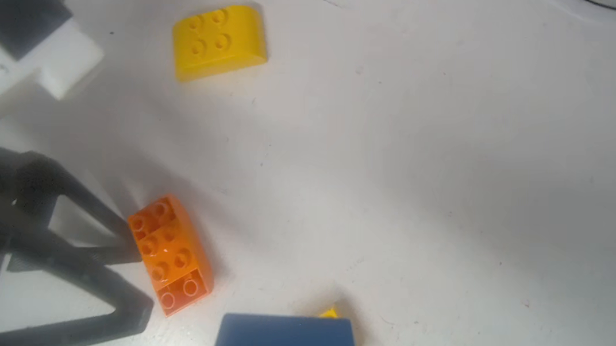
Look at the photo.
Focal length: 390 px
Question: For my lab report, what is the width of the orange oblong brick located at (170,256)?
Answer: 3.6 centimetres

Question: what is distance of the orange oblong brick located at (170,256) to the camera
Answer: 23.1 centimetres

